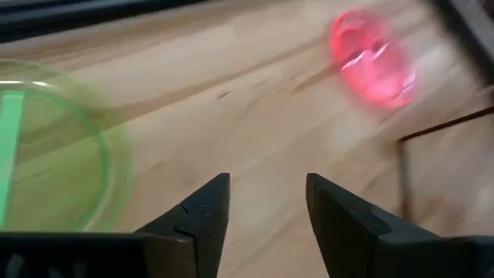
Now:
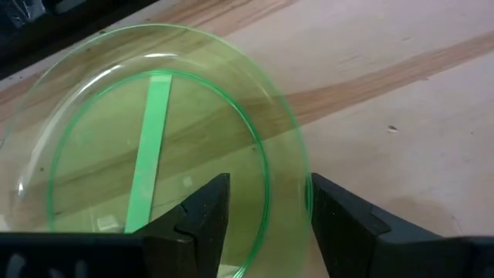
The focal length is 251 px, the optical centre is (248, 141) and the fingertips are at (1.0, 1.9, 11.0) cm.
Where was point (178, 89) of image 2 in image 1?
[30, 103]
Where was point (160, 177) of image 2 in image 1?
[21, 160]
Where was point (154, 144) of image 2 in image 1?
[11, 139]
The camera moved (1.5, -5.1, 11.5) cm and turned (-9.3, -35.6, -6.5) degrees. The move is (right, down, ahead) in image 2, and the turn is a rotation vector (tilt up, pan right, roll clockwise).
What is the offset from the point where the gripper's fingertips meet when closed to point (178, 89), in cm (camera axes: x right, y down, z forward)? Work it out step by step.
In image 1: (30, 103)
Lens distortion: small
Without the rotation = (30, 103) rotated by (9.3, 35.6, 6.5) degrees = (227, 62)
Disparity in x = 227 - 178 = 49 px
Pixels from centre = 227 - 248 = -21 px
Depth = (focal length * move right - pixels from centre * move ahead) / disparity = (251 * 1.5 - (-21) * 11.5) / 49 = (376.5 - (-241.5)) / 49 = 618 / 49 = 12.6 cm
Right of the camera = (x - centre x) * depth / focal length = (178 - 248) * 12.6 / 251 = -3.5 cm
Down from the camera = (y - centre y) * depth / focal length = (89 - 141) * 12.6 / 251 = -2.6 cm
From the fingertips = (right, down, depth) - fingertips = (-3.5, -2.6, 12.6) - (1.0, 1.9, 11.0) = (-4.5, -4.5, 1.6) cm
Between the fingers? no
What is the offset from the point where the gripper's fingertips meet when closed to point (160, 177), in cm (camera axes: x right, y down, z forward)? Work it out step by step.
In image 1: (21, 160)
Lens distortion: small
Without the rotation = (21, 160) rotated by (9.3, 35.6, 6.5) degrees = (220, 107)
Disparity in y = 107 - 177 = -70 px
Pixels from centre = 107 - 141 = -34 px
Depth = (focal length * move down - pixels from centre * move ahead) / disparity = (251 * (-5.1) - (-34) * 11.5) / (-70) = (-1280.1 - (-391)) / (-70) = -889.1 / (-70) = 12.7 cm
Right of the camera = (x - centre x) * depth / focal length = (160 - 248) * 12.7 / 251 = -4.5 cm
Down from the camera = (y - centre y) * depth / focal length = (177 - 141) * 12.7 / 251 = 1.8 cm
From the fingertips = (right, down, depth) - fingertips = (-4.5, 1.8, 12.7) - (1.0, 1.9, 11.0) = (-5.5, -0.1, 1.7) cm
Between the fingers? no
